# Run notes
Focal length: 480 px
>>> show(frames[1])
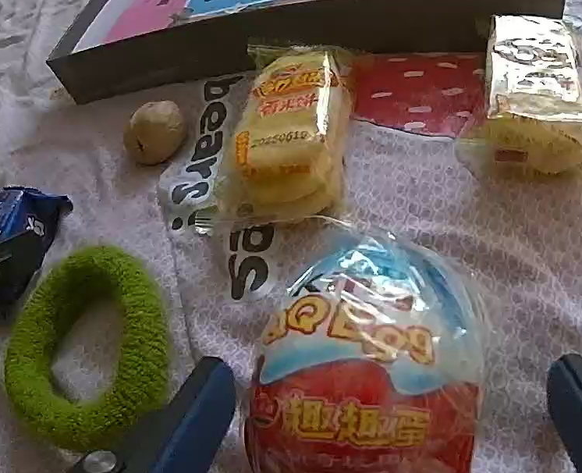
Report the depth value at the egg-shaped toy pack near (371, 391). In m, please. 0.083 meters
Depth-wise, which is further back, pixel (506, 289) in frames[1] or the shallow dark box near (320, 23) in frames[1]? the shallow dark box near (320, 23) in frames[1]
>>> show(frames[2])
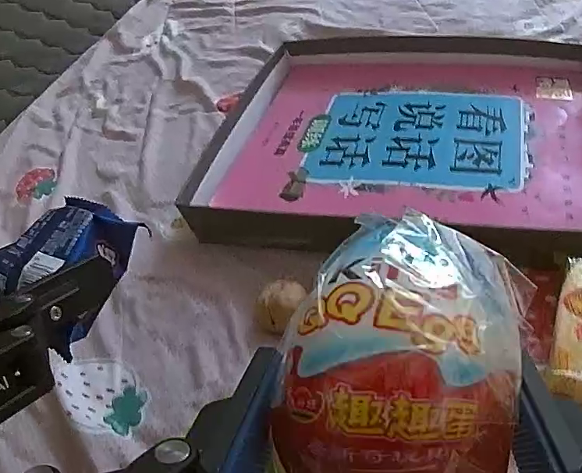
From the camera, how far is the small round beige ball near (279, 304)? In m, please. 0.279 meters
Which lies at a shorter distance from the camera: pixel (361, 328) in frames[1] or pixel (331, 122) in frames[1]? pixel (361, 328) in frames[1]
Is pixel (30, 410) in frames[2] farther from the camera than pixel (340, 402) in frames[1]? yes
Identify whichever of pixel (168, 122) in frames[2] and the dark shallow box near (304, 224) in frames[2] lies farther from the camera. pixel (168, 122) in frames[2]
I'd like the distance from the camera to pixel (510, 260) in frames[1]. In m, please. 0.136 meters
